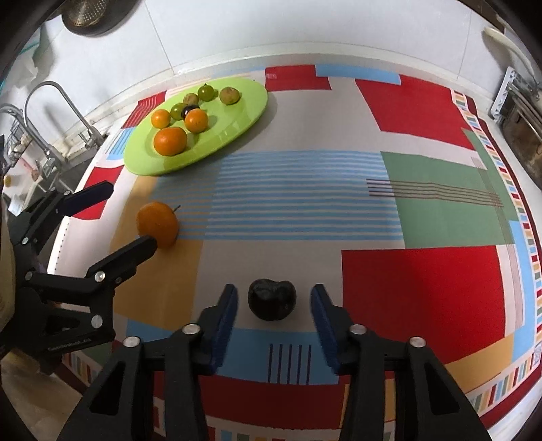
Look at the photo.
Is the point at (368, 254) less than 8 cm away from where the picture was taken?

Nope.

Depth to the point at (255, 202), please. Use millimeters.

The camera is 179 mm from the point at (255, 202).

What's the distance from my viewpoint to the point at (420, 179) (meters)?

About 0.168 m.

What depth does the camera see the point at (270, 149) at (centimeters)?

The depth is 20.5 cm.

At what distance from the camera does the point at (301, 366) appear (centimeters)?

Close to 12.0 cm.

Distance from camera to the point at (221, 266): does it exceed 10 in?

Nope.

